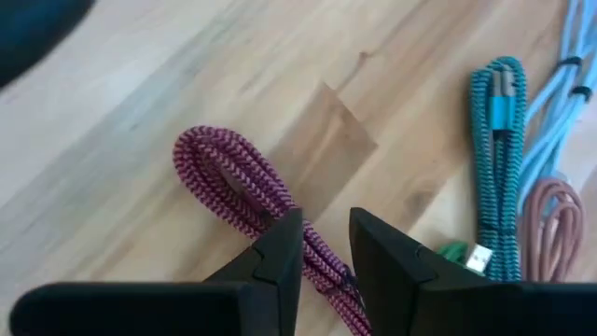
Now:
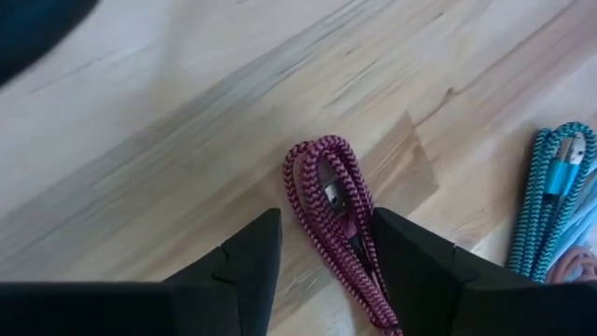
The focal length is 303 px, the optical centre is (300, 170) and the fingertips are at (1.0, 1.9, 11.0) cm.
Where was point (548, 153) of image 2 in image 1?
[480, 91]
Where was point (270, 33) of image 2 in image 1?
[170, 42]
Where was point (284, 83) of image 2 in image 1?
[195, 79]
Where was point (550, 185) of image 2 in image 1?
[493, 121]
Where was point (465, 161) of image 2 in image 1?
[401, 116]
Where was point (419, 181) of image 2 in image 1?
[354, 143]
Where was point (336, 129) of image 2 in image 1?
[256, 109]
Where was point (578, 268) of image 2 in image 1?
[553, 198]
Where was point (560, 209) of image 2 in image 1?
[509, 142]
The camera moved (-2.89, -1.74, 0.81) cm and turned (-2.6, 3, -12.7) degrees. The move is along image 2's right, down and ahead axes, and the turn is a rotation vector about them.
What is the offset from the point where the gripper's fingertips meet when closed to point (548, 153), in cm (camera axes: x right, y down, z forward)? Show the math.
Same point in image 1: (480, 91)
Lens distortion: small
Corrected for the turn = (480, 91) rotated by (2.6, -3, 12.7) degrees = (475, 118)
Parallax in x = 475 - 548 = -73 px
Pixels from centre = 475 - 300 = 175 px
Depth = (focal length * move right - pixels from centre * move ahead) / parallax = (303 * (-2.89) - 175 * 0.81) / (-73) = (-875.67 - 141.75) / (-73) = -1017.42 / (-73) = 13.9 cm
Right of the camera = (x - centre x) * depth / focal length = (548 - 300) * 13.9 / 303 = 11.4 cm
Down from the camera = (y - centre y) * depth / focal length = (153 - 170) * 13.9 / 303 = -0.8 cm
Offset = (right, down, depth) - fingertips = (11.4, -0.8, 13.9) - (1.0, 1.9, 11.0) = (10.4, -2.7, 2.9) cm
Between the fingers? no
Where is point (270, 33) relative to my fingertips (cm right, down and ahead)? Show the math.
Same point in image 1: (170, 42)
Lens distortion: small
Corrected for the turn = (170, 42) rotated by (2.6, -3, 12.7) degrees = (182, -6)
Parallax in x = 182 - 270 = -88 px
Pixels from centre = 182 - 300 = -118 px
Depth = (focal length * move right - pixels from centre * move ahead) / parallax = (303 * (-2.89) - (-118) * 0.81) / (-88) = (-875.67 - (-95.58)) / (-88) = -780.09 / (-88) = 8.9 cm
Right of the camera = (x - centre x) * depth / focal length = (270 - 300) * 8.9 / 303 = -0.9 cm
Down from the camera = (y - centre y) * depth / focal length = (33 - 170) * 8.9 / 303 = -4.0 cm
Offset = (right, down, depth) - fingertips = (-0.9, -4.0, 8.9) - (1.0, 1.9, 11.0) = (-1.9, -5.9, -2.1) cm
Between the fingers? no
